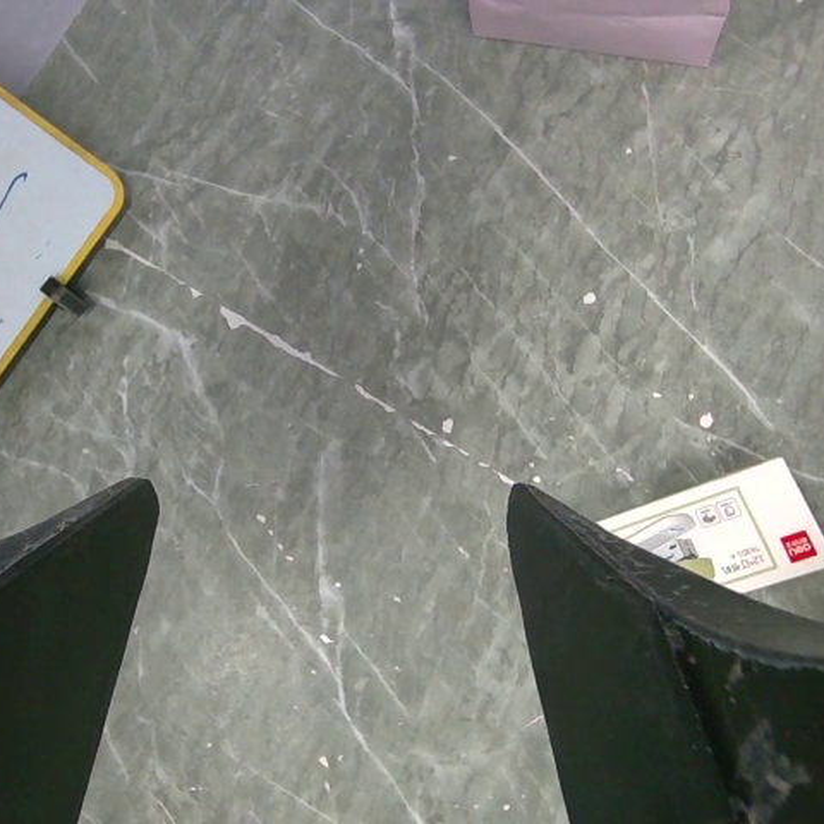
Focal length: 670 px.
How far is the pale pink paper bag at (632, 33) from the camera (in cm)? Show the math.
Real size ≈ 14.8 cm
Opposite edges: (476, 33), (720, 33)
Apparent size = 720 - 476 = 244 px
Distance from the camera = focal length · real size / apparent size = 670 · 14.8 / 244 = 40.6 cm
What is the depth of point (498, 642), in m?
0.370
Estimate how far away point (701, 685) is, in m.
0.066
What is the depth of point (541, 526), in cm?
12.2
